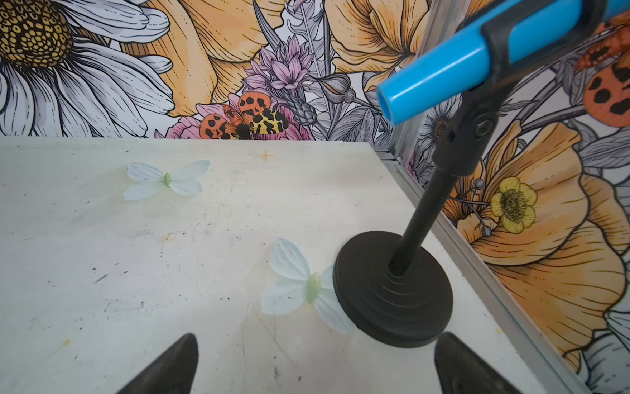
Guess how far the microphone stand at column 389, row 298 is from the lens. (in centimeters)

I'd say 20.5 cm.

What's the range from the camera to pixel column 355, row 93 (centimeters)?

44.8 cm.

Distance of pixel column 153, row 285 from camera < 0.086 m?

no

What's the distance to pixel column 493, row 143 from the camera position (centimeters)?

Somewhere near 33.0 cm.

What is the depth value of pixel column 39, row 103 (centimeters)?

Roughly 36.0 cm.

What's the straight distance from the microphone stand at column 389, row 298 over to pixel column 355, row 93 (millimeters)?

Roughly 354 mm.

